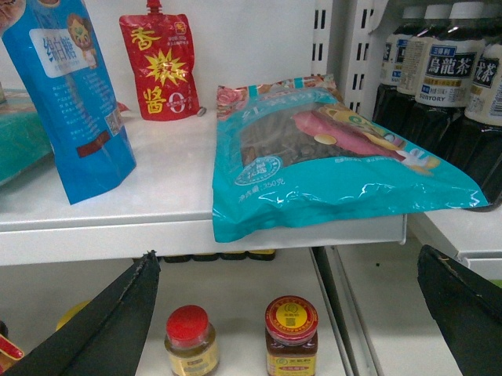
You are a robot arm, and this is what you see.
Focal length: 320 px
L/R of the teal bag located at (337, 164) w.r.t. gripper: Right
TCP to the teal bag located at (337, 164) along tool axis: 6 in
